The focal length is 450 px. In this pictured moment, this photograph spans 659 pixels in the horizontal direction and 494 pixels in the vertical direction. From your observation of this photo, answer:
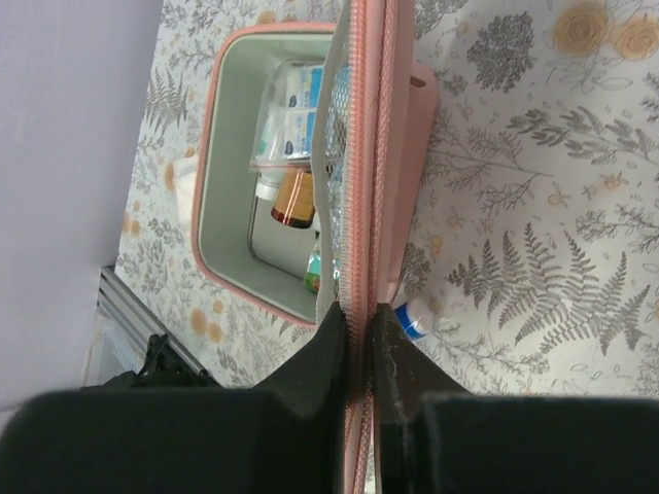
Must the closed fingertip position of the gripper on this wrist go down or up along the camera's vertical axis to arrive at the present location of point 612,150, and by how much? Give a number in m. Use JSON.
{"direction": "up", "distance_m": 0.090}

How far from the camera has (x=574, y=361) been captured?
0.33m

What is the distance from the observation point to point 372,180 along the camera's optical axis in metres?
0.12

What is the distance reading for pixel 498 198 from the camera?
364 millimetres

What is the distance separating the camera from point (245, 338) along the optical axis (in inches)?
23.25

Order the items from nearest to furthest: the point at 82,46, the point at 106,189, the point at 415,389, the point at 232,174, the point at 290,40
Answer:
the point at 415,389
the point at 290,40
the point at 232,174
the point at 82,46
the point at 106,189

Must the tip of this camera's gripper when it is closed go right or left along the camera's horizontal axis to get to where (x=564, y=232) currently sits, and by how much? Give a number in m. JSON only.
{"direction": "right", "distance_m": 0.171}

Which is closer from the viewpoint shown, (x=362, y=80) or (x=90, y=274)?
(x=362, y=80)

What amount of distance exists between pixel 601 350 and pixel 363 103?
0.30 m

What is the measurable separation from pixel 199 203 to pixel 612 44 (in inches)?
16.32

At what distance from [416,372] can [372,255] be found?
4.3 cm

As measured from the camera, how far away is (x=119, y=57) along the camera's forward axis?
71.5cm

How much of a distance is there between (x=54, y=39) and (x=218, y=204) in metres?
0.37

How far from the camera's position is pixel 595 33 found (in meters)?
0.31

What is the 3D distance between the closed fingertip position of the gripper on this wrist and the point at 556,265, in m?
0.25

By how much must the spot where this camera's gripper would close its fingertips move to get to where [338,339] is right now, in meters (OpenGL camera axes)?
(-0.009, -0.002, 0.044)

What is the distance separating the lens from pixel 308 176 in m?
0.45

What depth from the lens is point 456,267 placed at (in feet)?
1.28

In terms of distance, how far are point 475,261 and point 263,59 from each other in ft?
0.95

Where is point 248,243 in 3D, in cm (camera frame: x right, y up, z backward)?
(-10.0, 0.4, -56.6)

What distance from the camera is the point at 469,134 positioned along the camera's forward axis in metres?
0.38

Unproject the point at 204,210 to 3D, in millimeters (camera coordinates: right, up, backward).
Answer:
(-139, 41, -512)

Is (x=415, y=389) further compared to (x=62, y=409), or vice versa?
(x=415, y=389)

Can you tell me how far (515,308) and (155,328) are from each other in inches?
22.76

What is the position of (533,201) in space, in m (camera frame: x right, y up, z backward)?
(0.164, 0.037, -0.345)

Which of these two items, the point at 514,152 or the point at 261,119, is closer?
the point at 514,152

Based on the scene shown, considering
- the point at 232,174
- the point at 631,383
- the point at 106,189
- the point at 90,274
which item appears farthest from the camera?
the point at 90,274
